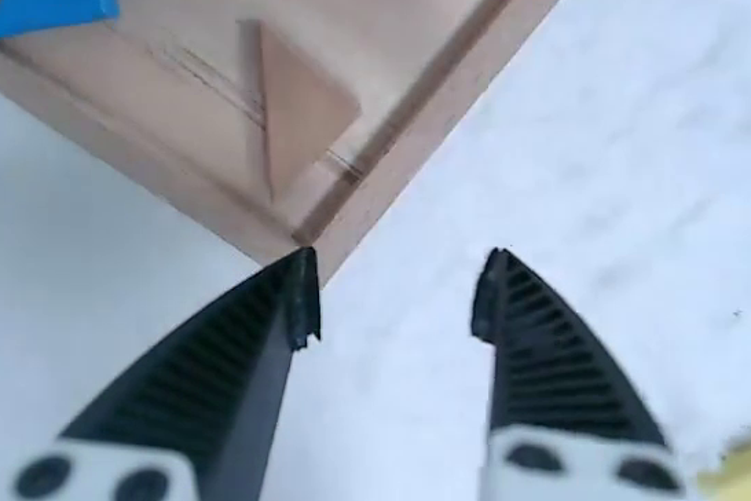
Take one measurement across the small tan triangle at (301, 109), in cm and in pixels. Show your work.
Actual span ≈ 2.7 cm
Endpoints: (265, 111), (360, 106)
Apparent span = sqrt((360 - 265)^2 + (111 - 106)^2) = 95 px
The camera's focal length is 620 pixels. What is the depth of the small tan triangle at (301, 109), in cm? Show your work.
Depth = focal length * actual span / apparent span = 620 * 2.7 / 95 = 17.6 cm
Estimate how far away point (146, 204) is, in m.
0.183
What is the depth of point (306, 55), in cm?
17.0
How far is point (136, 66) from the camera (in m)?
0.171
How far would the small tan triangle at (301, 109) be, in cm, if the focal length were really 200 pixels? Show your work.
Depth = focal length * actual span / apparent span = 200 * 2.7 / 95 = 5.7 cm
